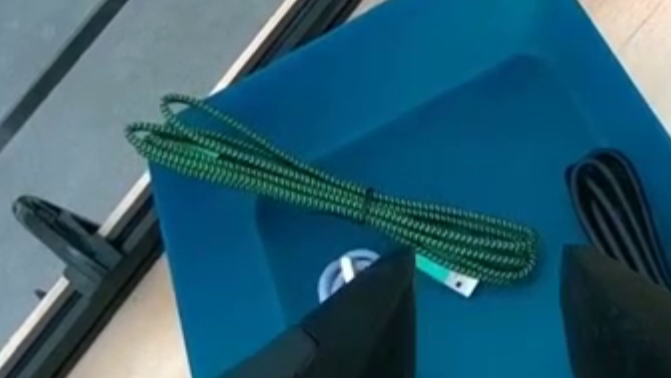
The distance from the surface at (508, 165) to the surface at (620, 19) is 9.0 centimeters.
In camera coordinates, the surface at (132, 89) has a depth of 164.8 centimeters.
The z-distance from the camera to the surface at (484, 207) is 28.6 centimeters.
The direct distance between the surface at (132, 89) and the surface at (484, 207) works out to 149.0 centimeters.
